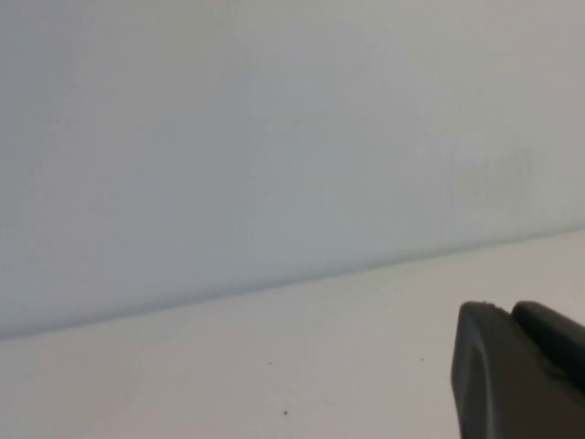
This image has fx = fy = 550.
1. Tell me how far into the scene the spot at (250, 273) sits, measured from the camera.
A. 27.7 inches
B. 56.0 inches
A
2. Given 10 inches, is the spot at (312, 159) nearer the camera than that?
A. Yes
B. No
B
3. Where along the depth axis is the spot at (187, 297), counting from the camera?
A. 115.6 inches
B. 56.3 inches
C. 27.4 inches
D. 13.4 inches
C
4. Camera distance of the spot at (101, 327)?
A. 13.2 inches
B. 52.9 inches
C. 26.4 inches
C
5. How far is the spot at (194, 308) away from the spot at (164, 203)?
A. 10.4 inches
B. 2.8 inches
C. 5.4 inches
D. 20.0 inches
C
6. Please report the distance between the lens and the spot at (469, 88).
A. 14.7 inches
B. 8.2 inches
C. 47.4 inches
D. 26.4 inches
D
7. What's the depth to the spot at (194, 308)?
A. 27.1 inches
B. 15.6 inches
A
8. I'm checking: the spot at (164, 203) further than 40 inches from the camera?
A. Yes
B. No
B
